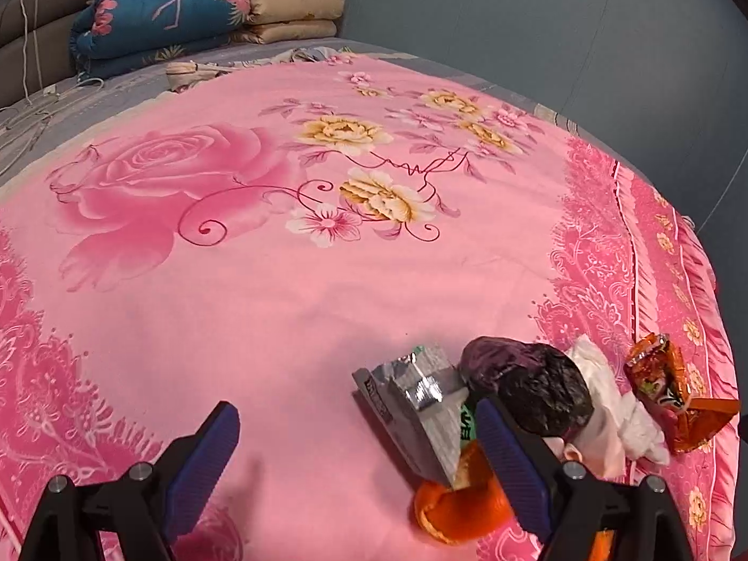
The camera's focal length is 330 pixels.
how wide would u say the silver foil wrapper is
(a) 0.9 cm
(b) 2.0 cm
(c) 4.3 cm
(c) 4.3 cm
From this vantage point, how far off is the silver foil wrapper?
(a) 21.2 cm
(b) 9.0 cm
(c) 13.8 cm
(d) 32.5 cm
(c) 13.8 cm
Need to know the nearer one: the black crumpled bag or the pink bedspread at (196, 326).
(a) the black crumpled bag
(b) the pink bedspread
(a) the black crumpled bag
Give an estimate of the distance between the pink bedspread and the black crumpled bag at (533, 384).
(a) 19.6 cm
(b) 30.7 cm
(a) 19.6 cm
